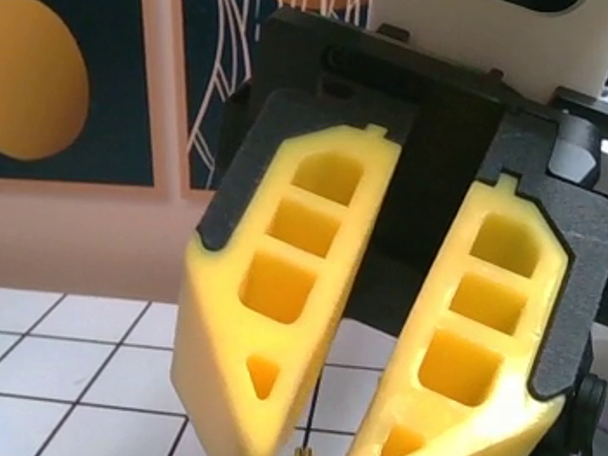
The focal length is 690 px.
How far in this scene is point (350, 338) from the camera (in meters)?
0.681

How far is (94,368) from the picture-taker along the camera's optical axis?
24.42 inches

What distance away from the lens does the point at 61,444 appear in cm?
51.9

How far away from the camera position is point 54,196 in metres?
0.797

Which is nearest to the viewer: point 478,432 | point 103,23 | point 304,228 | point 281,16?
point 478,432

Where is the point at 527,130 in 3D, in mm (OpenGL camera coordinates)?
(42, 18, -132)

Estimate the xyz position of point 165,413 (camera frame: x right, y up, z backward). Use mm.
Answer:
(-116, -155, -561)

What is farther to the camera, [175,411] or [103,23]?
[103,23]

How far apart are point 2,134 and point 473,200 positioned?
766 mm

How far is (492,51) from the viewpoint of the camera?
0.143 metres

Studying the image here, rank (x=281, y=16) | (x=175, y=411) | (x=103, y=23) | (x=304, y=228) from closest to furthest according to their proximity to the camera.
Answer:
(x=304, y=228) → (x=281, y=16) → (x=175, y=411) → (x=103, y=23)

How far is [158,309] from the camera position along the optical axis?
2.405ft

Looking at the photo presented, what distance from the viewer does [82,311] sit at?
0.724m

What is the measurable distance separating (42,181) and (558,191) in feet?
2.483

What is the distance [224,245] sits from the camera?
0.362 feet

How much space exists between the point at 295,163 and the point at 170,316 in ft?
2.034

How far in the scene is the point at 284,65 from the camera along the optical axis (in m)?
0.145

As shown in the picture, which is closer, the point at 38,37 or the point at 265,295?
the point at 265,295

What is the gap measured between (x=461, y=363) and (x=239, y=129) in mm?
81

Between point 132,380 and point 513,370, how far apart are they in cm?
54.4

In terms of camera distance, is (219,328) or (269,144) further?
(269,144)

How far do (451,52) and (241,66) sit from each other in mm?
593

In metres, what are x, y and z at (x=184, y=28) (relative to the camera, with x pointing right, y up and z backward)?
(-0.123, 0.204, -0.713)
